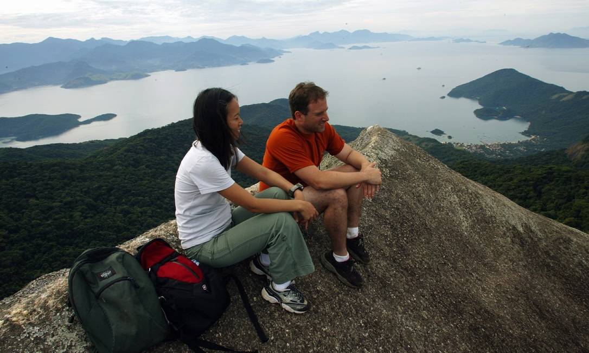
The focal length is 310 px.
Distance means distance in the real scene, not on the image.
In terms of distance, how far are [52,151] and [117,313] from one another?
304ft

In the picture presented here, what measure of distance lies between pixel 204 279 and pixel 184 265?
0.88ft

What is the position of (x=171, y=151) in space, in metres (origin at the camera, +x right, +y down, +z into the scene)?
(-29.23, -5.98, 72.44)

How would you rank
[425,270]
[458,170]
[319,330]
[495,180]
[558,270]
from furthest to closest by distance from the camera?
1. [458,170]
2. [495,180]
3. [558,270]
4. [425,270]
5. [319,330]

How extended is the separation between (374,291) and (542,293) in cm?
444

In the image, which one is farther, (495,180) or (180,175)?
(495,180)

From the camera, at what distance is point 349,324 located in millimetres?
4262

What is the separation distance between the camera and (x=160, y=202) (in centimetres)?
4759

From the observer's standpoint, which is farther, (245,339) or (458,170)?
(458,170)

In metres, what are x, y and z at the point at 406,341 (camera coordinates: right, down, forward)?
(1.61, 2.38, 4.40)

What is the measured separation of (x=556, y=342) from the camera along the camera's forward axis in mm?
5559

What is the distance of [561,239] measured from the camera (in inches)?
332

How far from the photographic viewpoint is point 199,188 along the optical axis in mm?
3436

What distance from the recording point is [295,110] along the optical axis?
15.3 feet

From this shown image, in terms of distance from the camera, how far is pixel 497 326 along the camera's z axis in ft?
17.4

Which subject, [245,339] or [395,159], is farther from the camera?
[395,159]

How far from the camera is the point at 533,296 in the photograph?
250 inches

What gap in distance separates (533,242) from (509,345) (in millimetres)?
4140

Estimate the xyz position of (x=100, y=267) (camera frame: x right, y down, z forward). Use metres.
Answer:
(-1.95, 0.91, 3.07)

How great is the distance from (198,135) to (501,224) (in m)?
8.27

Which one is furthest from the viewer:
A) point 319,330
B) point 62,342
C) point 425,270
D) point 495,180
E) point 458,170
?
point 458,170

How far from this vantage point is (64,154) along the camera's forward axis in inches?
2975

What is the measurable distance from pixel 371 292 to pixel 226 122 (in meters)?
3.40
